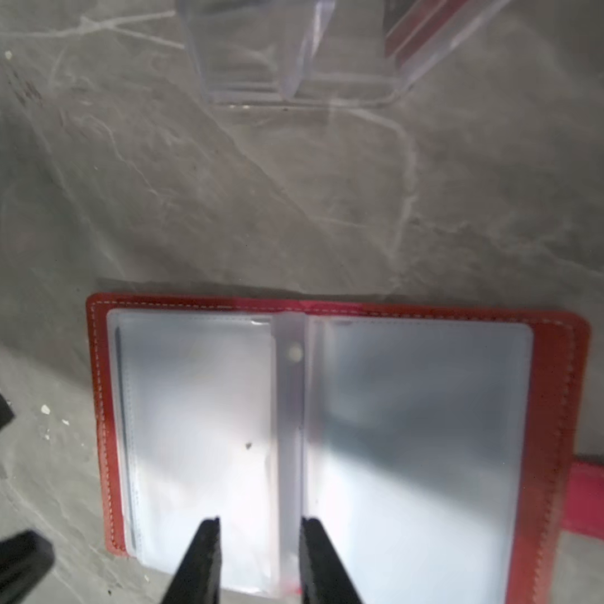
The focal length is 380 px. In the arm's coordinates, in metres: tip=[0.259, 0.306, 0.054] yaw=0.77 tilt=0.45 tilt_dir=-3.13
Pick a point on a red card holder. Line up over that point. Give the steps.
Red card holder: at (554, 406)
Where the gripper would land: (288, 461)
Offset right in the image ≈ 0.076 m
Offset up in the image ≈ 0.025 m
Image right, in the arm's axes = (cos(yaw), sin(yaw)) = (cos(0.77), sin(0.77)) = (0.718, 0.696)
Image up, in the arm's axes = (-sin(yaw), cos(yaw)) = (-0.696, 0.718)
Move = offset right * image right + offset up * image up = 0.076 * (0.718, 0.696) + 0.025 * (-0.696, 0.718) = (0.037, 0.071) m
New position = tip + move = (0.259, 0.306) + (0.037, 0.071) = (0.296, 0.377) m
Length of the move = sqrt(0.037^2 + 0.071^2) = 0.080 m
Lined up before moving (within 0.02 m)? 0.080 >= 0.02, so no
